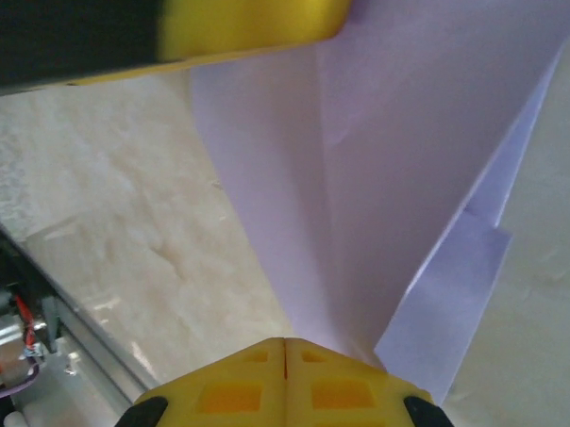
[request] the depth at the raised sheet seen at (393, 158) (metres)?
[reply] 0.083 metres.
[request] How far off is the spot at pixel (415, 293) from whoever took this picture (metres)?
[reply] 0.086 metres.
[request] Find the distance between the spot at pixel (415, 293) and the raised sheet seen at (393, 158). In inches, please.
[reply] 1.2 inches.
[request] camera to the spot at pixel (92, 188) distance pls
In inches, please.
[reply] 7.9 inches.
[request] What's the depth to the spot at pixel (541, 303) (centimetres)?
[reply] 7.0 centimetres.
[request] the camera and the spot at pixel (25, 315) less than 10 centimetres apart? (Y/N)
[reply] N.
